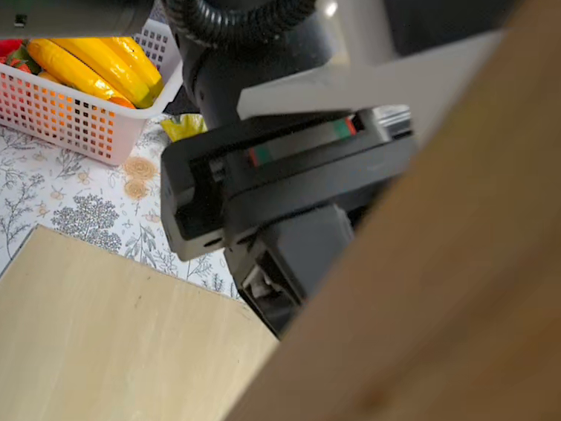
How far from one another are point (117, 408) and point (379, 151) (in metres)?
0.352

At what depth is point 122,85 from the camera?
62.0 cm

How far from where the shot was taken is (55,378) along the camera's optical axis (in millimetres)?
402

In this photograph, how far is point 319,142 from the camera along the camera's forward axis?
5.54 inches

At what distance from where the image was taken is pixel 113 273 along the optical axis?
496mm

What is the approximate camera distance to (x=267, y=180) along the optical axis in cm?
13.4

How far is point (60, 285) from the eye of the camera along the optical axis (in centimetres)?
46.2

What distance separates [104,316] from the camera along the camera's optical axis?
460 mm

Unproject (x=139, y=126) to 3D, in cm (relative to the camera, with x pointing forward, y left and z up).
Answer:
(56.7, 16.8, 9.3)

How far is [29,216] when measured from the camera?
0.509 m

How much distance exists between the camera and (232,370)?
477 millimetres

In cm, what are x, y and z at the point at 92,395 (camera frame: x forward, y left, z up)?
(40.5, 15.8, -14.4)

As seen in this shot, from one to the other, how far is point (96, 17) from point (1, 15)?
0.095 ft

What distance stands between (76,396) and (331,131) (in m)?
0.354

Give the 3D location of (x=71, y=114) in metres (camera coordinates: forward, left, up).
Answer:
(0.549, 0.247, 0.106)
